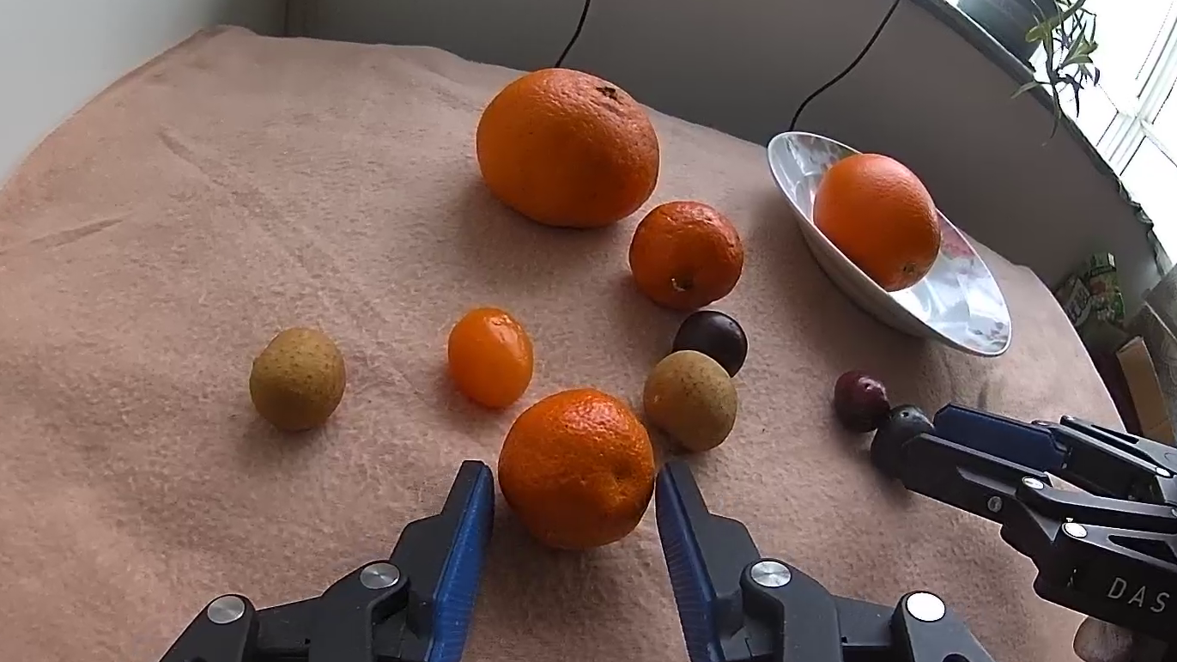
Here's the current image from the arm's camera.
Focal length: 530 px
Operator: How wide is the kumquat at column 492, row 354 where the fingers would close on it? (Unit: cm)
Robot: approx. 2.4 cm
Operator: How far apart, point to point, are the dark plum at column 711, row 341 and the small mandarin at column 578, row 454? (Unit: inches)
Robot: approx. 3.1 in
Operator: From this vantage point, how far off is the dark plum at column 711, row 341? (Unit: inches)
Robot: approx. 6.6 in
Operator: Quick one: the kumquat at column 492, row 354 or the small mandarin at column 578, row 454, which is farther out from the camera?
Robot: the kumquat
